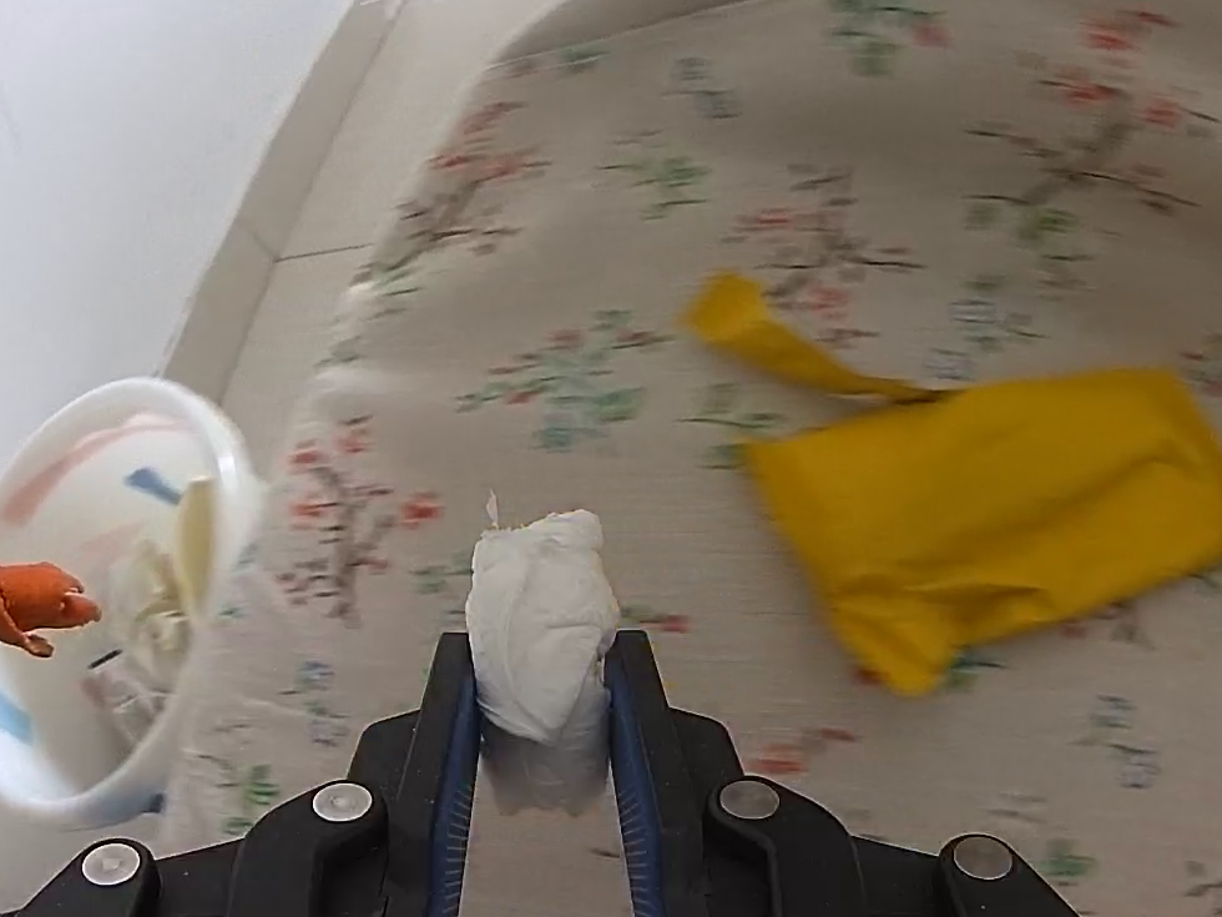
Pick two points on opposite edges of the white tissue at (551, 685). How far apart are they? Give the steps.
True size ≈ 5.0 cm
Edges: (530, 524), (568, 810)
Size in the image = √((568 - 530)² + (810 - 524)²) = 289 px
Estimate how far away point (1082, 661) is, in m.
0.141
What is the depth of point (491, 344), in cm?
22.4
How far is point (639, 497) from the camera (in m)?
0.192
